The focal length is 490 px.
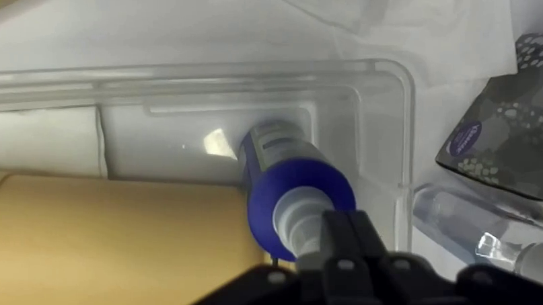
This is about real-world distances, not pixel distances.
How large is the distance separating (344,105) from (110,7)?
0.176 metres

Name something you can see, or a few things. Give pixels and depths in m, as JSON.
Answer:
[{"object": "blue bottle", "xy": [280, 172], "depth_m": 0.224}]

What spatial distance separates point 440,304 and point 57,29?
1.034ft

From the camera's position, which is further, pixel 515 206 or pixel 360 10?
pixel 360 10

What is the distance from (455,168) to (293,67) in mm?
162

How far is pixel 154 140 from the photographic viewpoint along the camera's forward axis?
0.353m

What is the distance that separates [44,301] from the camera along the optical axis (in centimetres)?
26.9

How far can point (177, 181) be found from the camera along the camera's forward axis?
36.0 cm

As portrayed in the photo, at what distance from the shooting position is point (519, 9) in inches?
14.94

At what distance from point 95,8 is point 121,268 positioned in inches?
7.01

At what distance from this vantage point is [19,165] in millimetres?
336

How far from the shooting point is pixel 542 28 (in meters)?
0.384

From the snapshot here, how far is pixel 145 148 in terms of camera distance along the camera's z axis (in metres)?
0.353

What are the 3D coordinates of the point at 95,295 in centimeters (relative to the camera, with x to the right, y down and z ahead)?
(-10.0, 8.1, 27.1)

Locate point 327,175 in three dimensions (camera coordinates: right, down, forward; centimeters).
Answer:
(2.5, 1.1, 22.4)

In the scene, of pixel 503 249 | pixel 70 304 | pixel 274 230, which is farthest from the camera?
pixel 503 249

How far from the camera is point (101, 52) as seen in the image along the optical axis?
1.119ft
